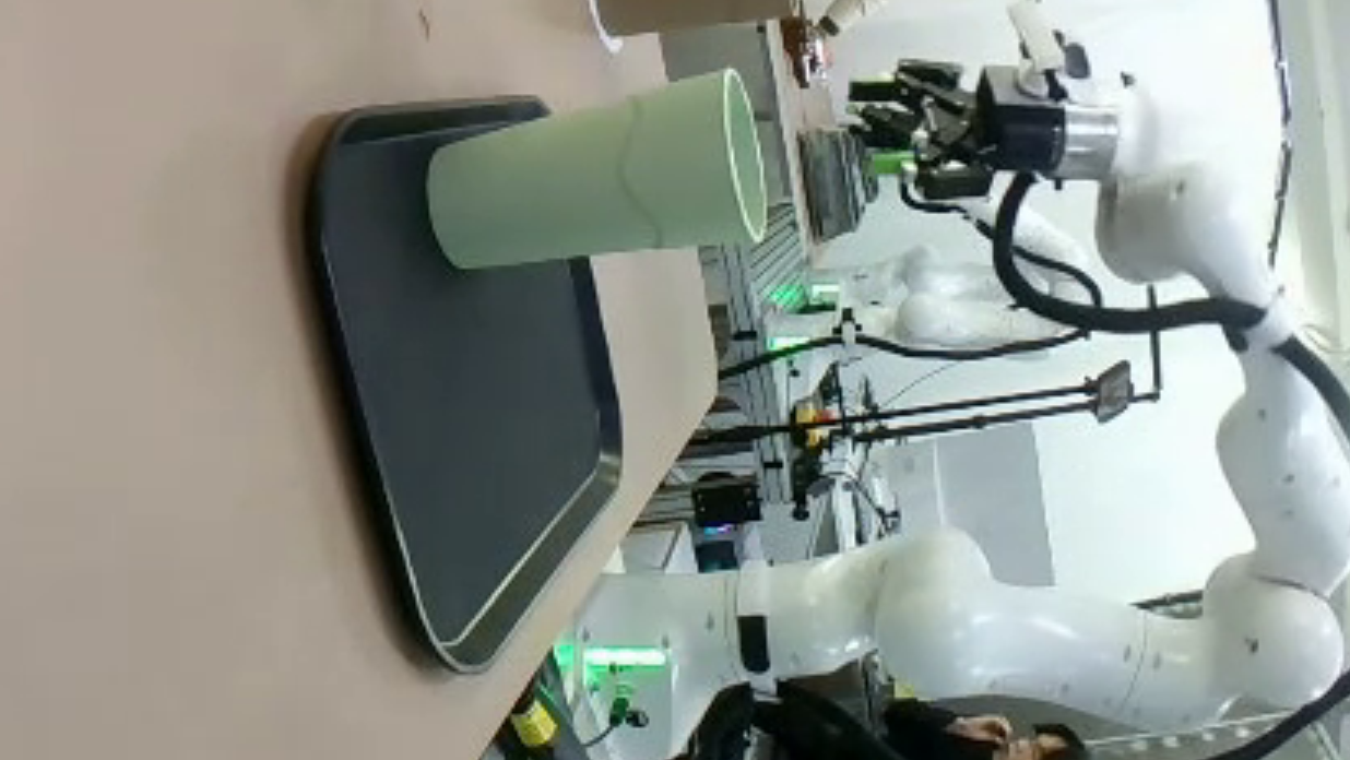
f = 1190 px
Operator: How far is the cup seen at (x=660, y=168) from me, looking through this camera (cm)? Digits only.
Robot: 53.5
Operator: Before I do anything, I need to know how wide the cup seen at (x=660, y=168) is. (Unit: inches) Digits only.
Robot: 2.7
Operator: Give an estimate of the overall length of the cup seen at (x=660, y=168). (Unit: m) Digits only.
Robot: 0.169
